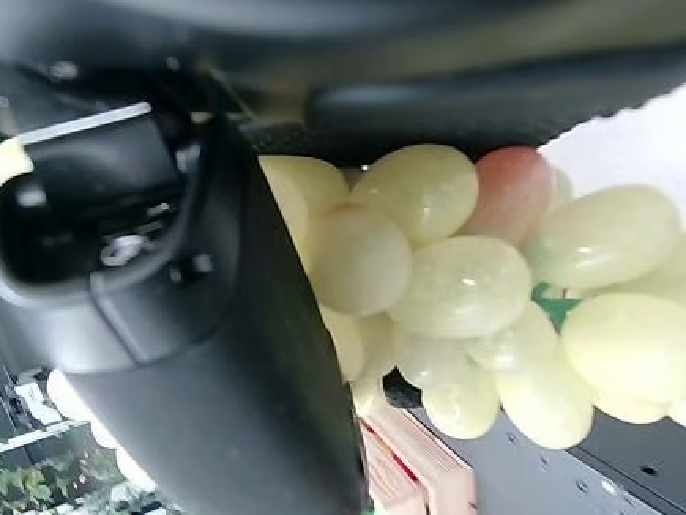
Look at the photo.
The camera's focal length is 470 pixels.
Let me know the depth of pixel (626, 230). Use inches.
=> 3.9 in
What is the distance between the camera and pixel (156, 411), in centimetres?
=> 6.0 cm
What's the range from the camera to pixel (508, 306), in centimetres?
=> 9.3 cm
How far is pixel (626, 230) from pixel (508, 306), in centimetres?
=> 2.9 cm
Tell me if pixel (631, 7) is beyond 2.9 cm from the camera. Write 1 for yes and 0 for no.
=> 1
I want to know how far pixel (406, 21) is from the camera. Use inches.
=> 2.1 in
